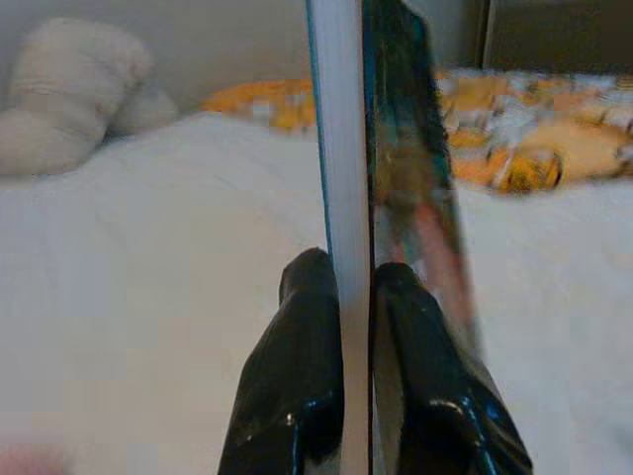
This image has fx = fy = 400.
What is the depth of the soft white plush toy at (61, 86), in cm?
80.3
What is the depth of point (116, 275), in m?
0.488
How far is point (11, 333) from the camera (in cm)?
41.9
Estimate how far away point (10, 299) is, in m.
0.469
